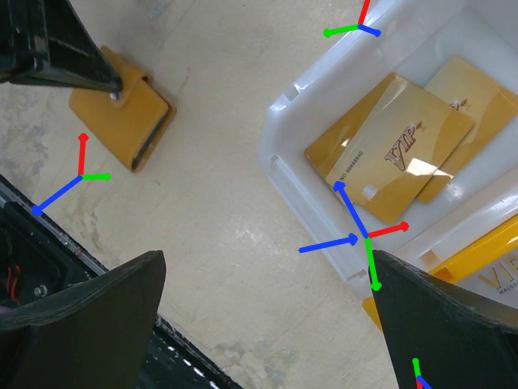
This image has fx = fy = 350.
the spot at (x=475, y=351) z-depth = 69 mm.
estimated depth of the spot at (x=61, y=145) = 390 mm.
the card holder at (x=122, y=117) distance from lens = 329 mm.
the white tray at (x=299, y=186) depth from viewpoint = 228 mm.
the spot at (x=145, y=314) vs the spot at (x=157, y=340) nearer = The spot at (x=145, y=314).
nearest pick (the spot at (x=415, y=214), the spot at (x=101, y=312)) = The spot at (x=101, y=312).
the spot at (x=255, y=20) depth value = 289 mm.
